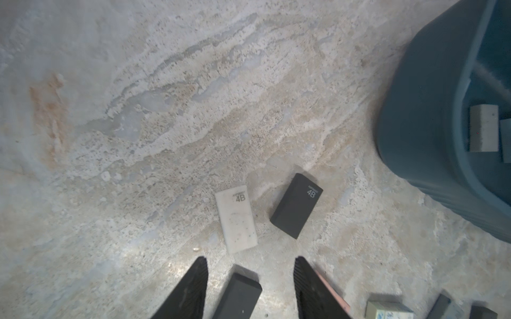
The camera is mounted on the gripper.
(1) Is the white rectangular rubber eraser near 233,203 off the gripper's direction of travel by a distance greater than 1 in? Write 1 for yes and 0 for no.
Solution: 0
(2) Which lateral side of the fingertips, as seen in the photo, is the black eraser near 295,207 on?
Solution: right
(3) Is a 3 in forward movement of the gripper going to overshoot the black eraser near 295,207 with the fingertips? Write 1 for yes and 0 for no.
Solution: 1
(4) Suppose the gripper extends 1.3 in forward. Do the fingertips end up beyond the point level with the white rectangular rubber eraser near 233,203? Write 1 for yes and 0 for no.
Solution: 0
